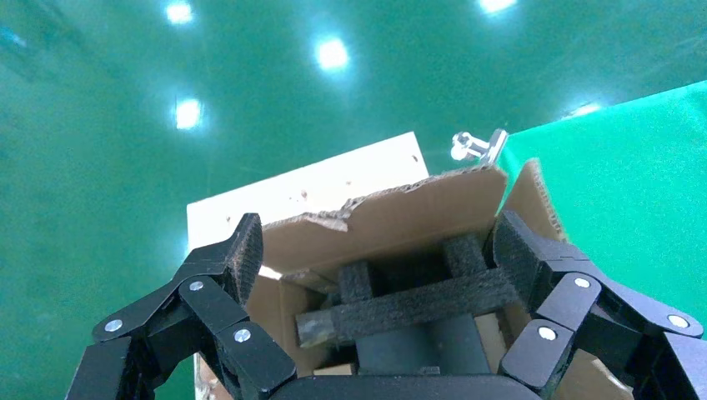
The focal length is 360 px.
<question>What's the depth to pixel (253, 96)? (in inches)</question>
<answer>23.7</answer>
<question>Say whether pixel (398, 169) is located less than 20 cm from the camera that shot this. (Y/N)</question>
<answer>N</answer>
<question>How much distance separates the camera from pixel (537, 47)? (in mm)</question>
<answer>518</answer>
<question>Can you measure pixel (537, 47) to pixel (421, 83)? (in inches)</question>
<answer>6.7</answer>
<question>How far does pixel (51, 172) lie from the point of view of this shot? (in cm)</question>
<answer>64.7</answer>
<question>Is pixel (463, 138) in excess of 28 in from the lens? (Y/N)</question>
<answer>N</answer>
